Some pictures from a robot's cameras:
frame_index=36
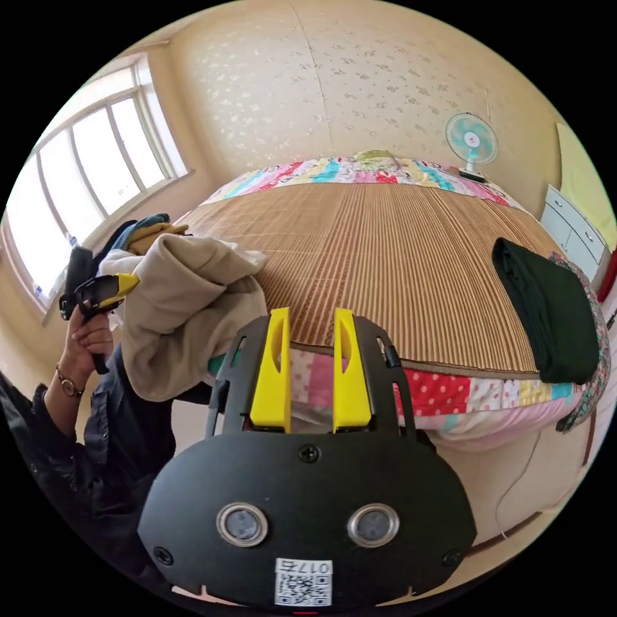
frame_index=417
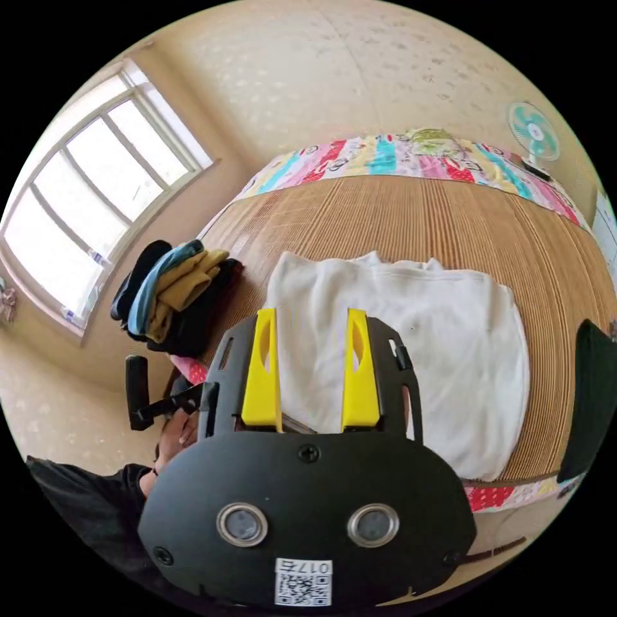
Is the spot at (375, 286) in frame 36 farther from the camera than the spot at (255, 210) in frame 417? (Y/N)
N.

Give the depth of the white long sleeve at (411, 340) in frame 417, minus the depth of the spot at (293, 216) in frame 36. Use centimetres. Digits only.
-26.0

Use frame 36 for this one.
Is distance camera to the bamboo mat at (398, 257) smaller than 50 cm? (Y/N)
Y.

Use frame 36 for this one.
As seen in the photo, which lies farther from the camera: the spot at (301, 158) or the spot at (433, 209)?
spot at (301, 158)

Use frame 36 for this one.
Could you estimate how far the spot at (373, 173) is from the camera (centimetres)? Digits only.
79.3

